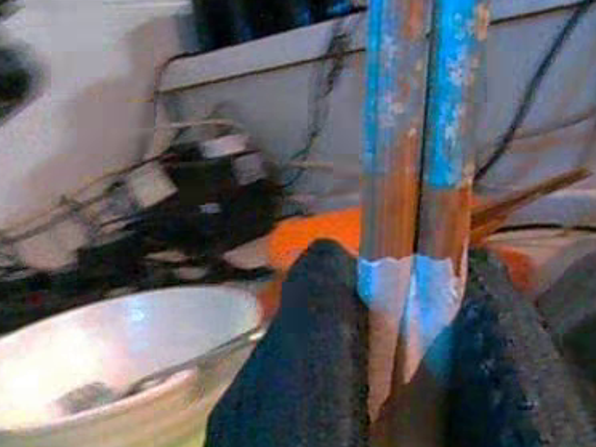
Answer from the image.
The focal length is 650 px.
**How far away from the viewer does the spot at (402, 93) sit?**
3 inches

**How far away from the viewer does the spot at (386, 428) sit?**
3 inches

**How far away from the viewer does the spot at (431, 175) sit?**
3 inches

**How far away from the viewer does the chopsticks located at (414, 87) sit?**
3 inches

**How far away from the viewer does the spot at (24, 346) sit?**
15 inches

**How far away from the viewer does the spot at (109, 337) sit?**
16 inches

